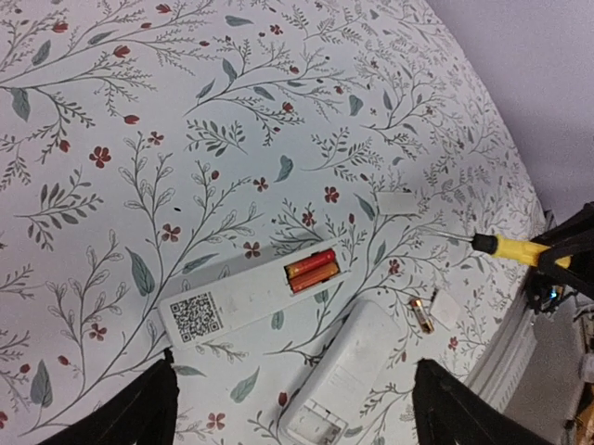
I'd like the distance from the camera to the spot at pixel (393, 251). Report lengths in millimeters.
around 305 millimeters
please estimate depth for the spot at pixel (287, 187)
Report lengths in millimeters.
around 267 millimeters
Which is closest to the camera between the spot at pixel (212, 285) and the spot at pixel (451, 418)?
the spot at pixel (451, 418)
